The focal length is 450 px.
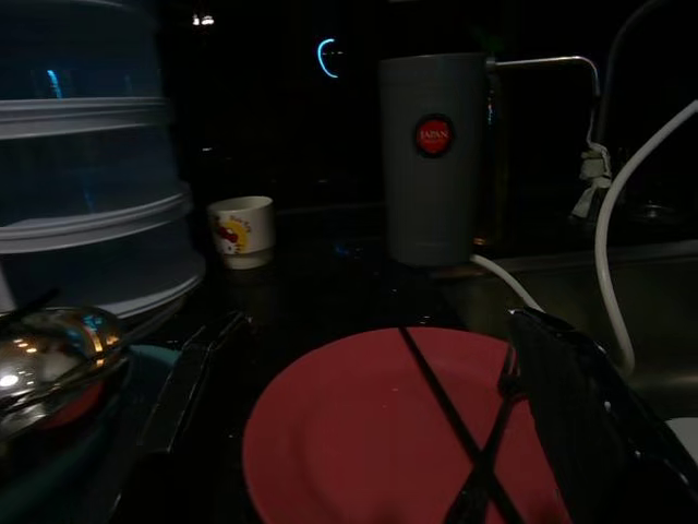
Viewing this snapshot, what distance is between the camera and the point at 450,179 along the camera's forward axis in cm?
51.1

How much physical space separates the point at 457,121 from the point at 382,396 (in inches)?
12.41

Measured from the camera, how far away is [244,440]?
257 mm

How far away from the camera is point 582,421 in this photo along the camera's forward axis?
7.4cm

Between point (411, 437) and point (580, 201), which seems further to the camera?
point (580, 201)

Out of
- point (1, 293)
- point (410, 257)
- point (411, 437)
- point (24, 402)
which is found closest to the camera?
point (24, 402)

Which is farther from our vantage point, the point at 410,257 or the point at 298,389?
the point at 410,257

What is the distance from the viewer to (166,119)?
0.487 metres

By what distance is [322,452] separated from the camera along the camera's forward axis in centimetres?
27.2

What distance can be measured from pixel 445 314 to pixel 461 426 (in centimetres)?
18.0

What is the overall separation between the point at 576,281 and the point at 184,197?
513 mm

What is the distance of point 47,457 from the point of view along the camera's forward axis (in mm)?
229

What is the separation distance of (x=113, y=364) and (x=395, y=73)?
390mm

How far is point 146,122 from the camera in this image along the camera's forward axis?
453 mm

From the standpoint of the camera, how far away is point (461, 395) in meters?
0.313

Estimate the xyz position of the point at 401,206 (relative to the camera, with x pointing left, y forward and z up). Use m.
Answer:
(-0.060, 0.538, 0.065)

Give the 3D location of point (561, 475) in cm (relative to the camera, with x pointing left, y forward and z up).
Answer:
(-3.8, 8.0, -3.9)

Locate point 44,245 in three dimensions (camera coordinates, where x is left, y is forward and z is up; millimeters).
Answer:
(286, 409, 15)

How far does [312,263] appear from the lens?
59.2 cm

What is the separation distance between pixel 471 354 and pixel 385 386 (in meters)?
0.074

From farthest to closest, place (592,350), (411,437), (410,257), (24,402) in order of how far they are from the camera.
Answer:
(410,257) > (411,437) > (24,402) > (592,350)

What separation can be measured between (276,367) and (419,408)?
0.417 feet

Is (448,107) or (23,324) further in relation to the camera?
(448,107)
